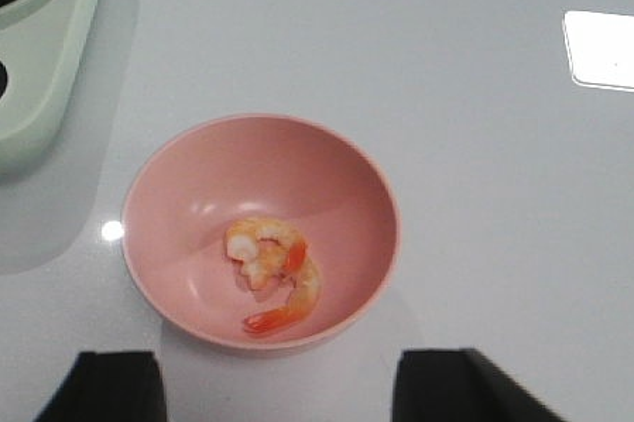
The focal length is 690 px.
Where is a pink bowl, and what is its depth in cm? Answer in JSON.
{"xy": [230, 168], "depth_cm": 37.9}
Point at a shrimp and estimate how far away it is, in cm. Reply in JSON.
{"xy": [302, 298], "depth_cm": 35.6}
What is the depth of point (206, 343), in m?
0.311
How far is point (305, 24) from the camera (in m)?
0.498
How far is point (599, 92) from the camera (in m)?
0.468
